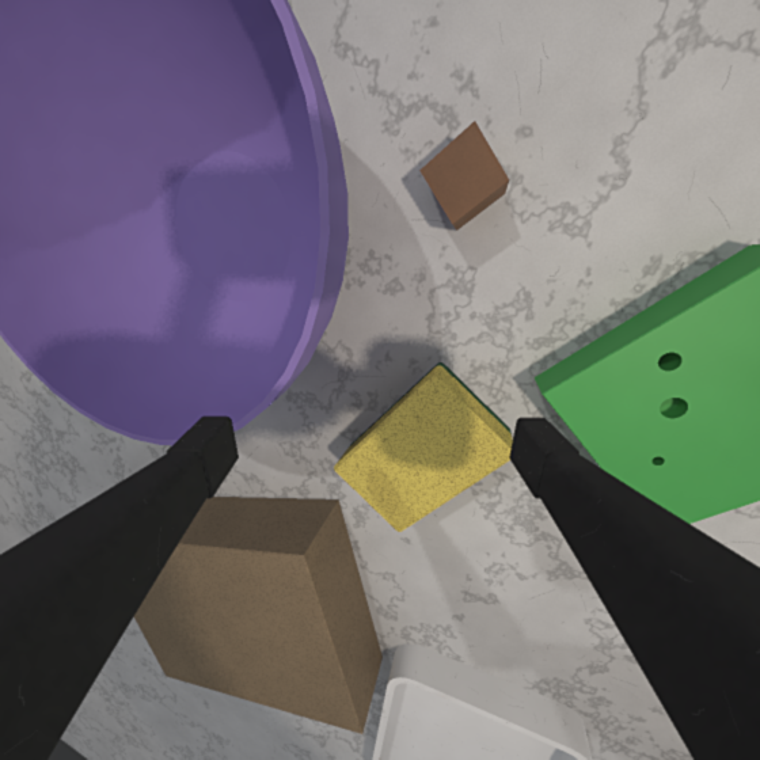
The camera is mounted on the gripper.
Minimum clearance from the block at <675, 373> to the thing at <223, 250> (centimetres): 10.1
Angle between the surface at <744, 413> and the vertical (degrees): 90
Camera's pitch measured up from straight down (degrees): 25
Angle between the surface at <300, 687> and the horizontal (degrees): 0
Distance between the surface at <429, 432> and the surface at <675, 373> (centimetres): 10.4
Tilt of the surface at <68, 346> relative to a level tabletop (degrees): 73
